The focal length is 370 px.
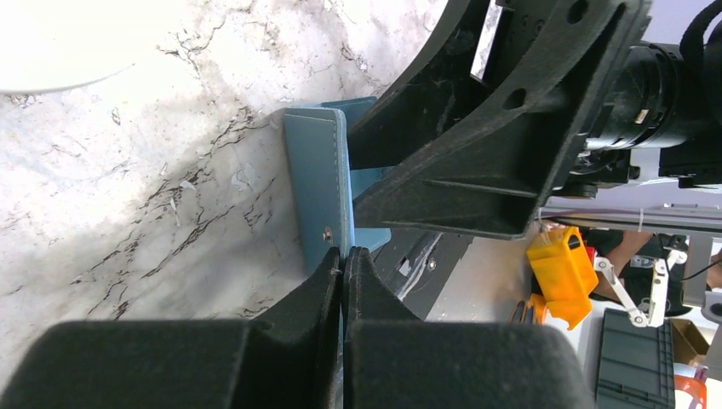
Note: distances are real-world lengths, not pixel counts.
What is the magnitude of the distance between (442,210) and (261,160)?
0.297ft

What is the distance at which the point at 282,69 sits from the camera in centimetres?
18.8

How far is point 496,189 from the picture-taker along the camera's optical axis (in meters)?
0.159

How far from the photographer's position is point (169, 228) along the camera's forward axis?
0.148 meters

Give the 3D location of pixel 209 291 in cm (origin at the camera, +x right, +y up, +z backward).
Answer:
(-7.0, -3.7, -16.5)

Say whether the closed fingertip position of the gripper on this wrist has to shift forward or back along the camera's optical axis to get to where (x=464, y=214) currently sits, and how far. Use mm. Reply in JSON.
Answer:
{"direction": "forward", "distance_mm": 21}

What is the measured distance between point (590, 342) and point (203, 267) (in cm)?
272.7

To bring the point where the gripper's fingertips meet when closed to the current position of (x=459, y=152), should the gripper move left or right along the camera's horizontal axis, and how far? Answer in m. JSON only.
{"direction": "right", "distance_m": 0.046}

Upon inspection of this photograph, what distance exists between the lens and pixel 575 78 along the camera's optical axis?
0.136 metres

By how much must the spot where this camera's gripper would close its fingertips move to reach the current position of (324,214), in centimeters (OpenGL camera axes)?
(-1.1, 1.6, -2.5)

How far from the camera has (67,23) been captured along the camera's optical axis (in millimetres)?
115

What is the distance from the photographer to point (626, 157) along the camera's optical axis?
1.140ft

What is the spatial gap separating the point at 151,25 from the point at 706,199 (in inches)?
31.77

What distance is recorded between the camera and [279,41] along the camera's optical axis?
0.608 feet

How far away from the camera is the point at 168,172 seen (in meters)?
0.145

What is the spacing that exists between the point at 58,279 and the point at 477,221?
162 mm

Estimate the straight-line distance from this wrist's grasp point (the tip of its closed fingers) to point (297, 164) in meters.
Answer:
0.061

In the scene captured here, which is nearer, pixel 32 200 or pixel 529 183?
pixel 32 200

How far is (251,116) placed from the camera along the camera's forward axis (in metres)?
0.175

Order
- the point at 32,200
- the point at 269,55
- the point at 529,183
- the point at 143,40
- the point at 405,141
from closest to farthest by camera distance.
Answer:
the point at 32,200, the point at 143,40, the point at 529,183, the point at 269,55, the point at 405,141

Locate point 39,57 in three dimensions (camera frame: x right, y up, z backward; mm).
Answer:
(-98, 46, -110)

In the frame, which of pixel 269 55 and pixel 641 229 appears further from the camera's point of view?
pixel 641 229

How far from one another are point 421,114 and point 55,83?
0.504 ft

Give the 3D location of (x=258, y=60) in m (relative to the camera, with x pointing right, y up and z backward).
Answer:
(-0.051, 0.071, -0.175)

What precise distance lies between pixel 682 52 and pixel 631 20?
9.2 centimetres

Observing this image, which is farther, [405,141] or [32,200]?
[405,141]

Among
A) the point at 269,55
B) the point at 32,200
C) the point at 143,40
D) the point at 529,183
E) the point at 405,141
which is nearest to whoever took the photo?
the point at 32,200
